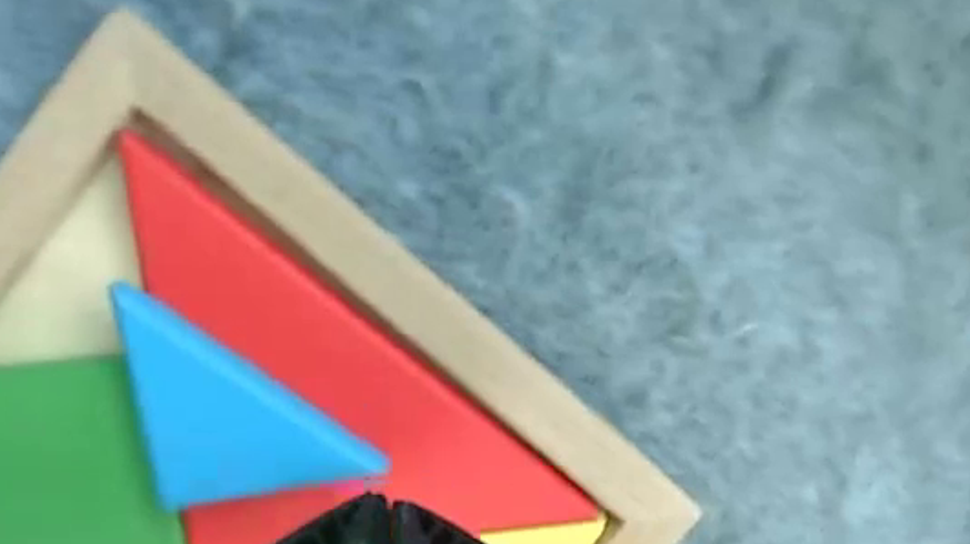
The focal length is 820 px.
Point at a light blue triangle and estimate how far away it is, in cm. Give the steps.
Location: (223, 408)
Endpoints: (162, 508), (258, 367)
Size in the image = sqrt((258 - 162)^2 + (508 - 367)^2) = 171 px
True size: about 2.6 cm
Distance from the camera = focal length * true size / size in the image = 820 * 2.6 / 171 = 12.5 cm
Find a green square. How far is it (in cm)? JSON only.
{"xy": [48, 475], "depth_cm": 13.0}
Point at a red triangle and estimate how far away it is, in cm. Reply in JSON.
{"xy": [296, 355], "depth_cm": 12.9}
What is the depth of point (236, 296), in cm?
12.6
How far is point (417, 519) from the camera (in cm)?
11.6
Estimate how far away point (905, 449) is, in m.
0.148
